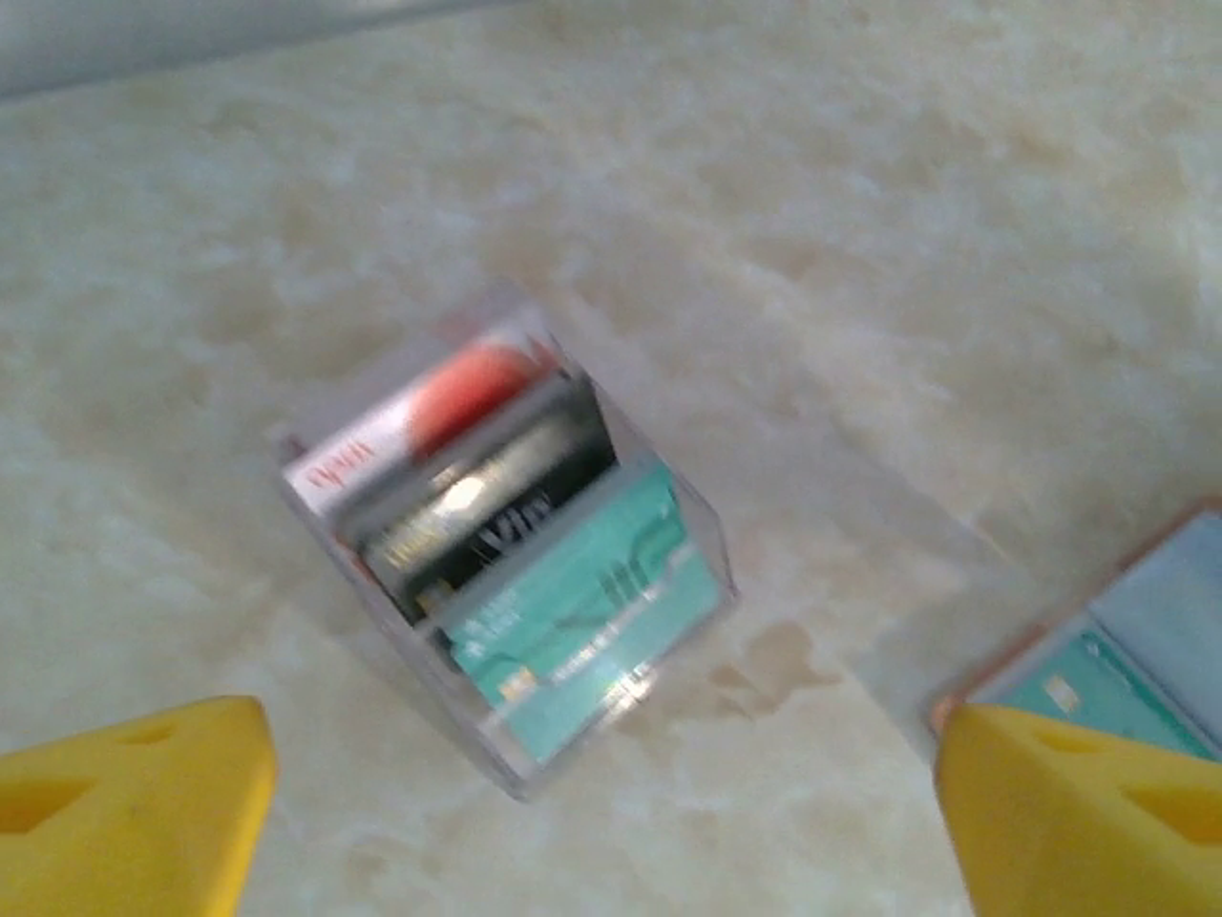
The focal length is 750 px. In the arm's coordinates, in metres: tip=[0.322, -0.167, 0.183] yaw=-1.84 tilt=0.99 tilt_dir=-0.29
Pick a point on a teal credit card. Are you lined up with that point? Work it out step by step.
Teal credit card: pixel (575, 629)
Where the gripper would land if lowered straight down: (585, 842)
Error right in the picture ≈ -0.005 m
Error up in the picture ≈ 0.059 m
Picture right, in the arm's axes = (cos(yaw), sin(yaw)) = (cos(-1.84), sin(-1.84)) = (-0.266, -0.964)
Picture up, in the arm's axes = (-sin(yaw), cos(yaw)) = (0.964, -0.266)
Move = error right * picture right + error up * picture up = -0.005 * (-0.266, -0.964) + 0.059 * (0.964, -0.266) = (0.058, -0.011) m
Target = tip + move = (0.322, -0.167) + (0.058, -0.011) = (0.380, -0.178) m
Distance to move = sqrt(0.058^2 + (-0.011)^2) = 0.059 m
Lined up (within 0.02 m)? 0.059 >= 0.02, so no
